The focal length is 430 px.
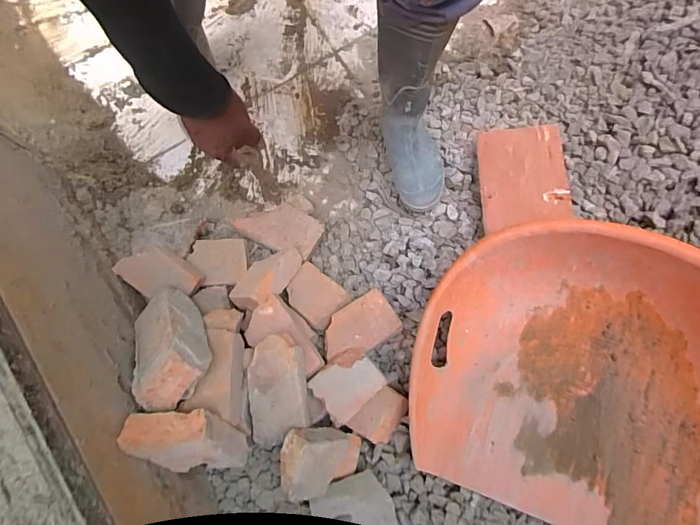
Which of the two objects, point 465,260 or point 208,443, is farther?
point 465,260

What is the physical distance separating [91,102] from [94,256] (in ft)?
1.316

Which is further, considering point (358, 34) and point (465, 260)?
point (358, 34)

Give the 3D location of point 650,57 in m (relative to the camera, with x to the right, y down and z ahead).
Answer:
(0.547, -0.373, 0.781)

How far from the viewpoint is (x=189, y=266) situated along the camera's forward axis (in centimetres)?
80.6

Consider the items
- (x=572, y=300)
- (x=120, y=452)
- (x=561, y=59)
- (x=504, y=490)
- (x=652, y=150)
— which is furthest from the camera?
(x=561, y=59)

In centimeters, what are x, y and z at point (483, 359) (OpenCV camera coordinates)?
(20.3, 14.8, 65.3)

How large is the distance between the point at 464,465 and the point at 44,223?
2.377 feet

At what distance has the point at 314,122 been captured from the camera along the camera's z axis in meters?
0.936

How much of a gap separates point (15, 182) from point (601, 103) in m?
1.025

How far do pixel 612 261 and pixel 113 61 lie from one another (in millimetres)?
1062

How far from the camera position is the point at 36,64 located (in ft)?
3.102

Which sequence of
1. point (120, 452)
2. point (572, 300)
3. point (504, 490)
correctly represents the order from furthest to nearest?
point (572, 300), point (504, 490), point (120, 452)

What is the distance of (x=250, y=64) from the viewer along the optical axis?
96.3 centimetres

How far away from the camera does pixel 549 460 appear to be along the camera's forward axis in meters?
0.579

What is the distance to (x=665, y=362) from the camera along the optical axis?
59.3 cm

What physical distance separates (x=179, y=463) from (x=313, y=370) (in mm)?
224

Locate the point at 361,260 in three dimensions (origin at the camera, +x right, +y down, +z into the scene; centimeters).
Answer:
(2.3, -0.3, 85.9)

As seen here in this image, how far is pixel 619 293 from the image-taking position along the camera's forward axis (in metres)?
0.633

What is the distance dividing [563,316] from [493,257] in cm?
14.8

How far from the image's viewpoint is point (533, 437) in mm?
596

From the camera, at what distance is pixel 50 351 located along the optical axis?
0.503 meters
